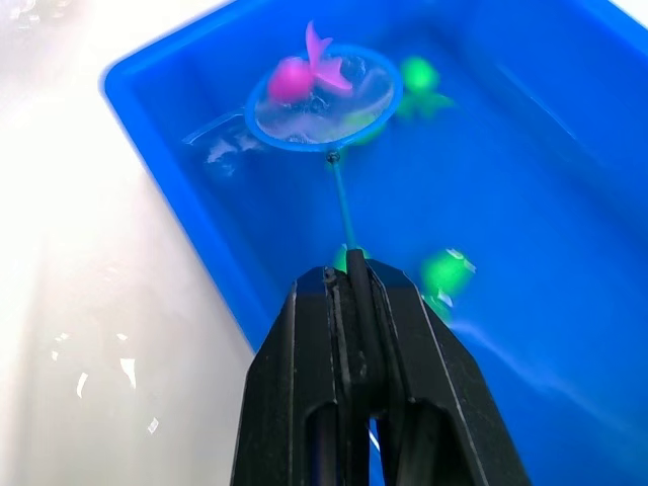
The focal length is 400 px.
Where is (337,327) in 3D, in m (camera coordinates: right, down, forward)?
(0.002, 0.015, 0.068)

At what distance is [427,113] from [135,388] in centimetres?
20.1

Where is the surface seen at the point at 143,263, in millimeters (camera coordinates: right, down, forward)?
(-96, 13, 209)

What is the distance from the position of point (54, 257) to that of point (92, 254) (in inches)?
0.89

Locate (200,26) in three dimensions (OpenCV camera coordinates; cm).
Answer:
(-5.5, -9.6, 17.7)

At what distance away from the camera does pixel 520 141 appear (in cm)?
20.1

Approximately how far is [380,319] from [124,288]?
0.18 meters

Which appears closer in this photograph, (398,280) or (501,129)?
(398,280)

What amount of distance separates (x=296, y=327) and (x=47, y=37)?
0.34 meters

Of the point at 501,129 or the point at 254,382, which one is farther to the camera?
the point at 501,129

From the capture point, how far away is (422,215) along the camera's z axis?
18.9 centimetres

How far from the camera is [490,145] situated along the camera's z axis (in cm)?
20.1

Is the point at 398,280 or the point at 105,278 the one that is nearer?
the point at 398,280

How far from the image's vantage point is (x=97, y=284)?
20.9 centimetres

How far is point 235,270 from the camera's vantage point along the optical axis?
133mm

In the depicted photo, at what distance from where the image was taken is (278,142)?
16.4cm

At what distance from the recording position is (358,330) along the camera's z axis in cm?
6.8

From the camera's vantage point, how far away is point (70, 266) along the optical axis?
214 mm

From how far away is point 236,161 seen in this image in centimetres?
21.0

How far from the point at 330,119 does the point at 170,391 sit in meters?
0.15

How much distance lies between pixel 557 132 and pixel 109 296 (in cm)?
24.1
